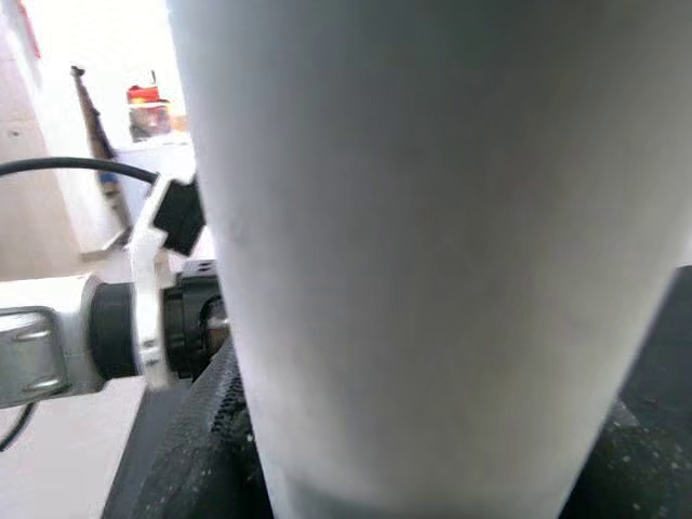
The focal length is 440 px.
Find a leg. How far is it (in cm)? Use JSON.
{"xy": [431, 248], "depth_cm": 4.4}
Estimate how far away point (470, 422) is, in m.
0.055
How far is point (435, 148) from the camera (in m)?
0.040
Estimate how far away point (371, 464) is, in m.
0.061
